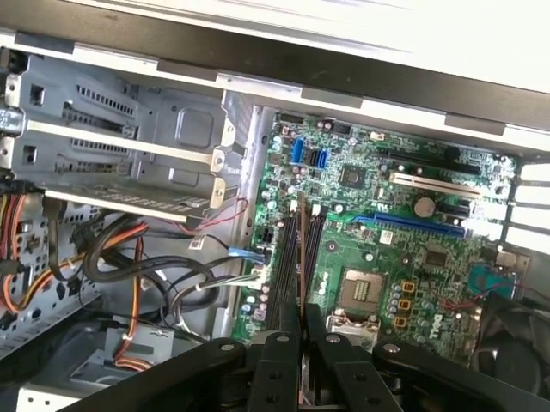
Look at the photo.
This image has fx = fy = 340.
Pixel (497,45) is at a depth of 33.1 cm.
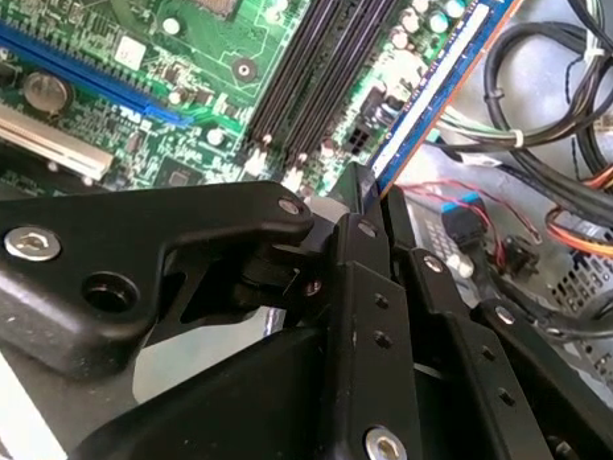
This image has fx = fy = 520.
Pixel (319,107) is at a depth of 26.2 cm.
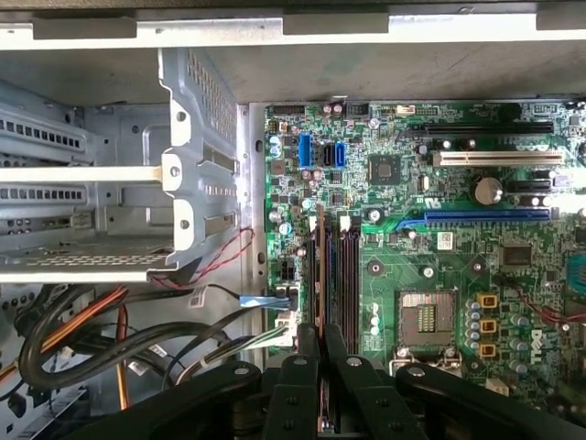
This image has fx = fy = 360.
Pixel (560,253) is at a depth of 26.7 cm.
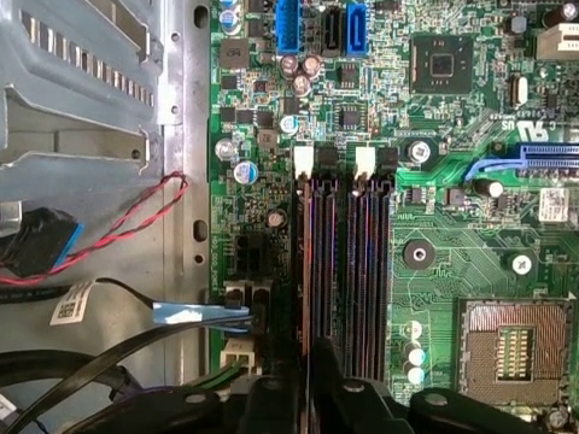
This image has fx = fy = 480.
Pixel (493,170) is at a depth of 18.3 cm.
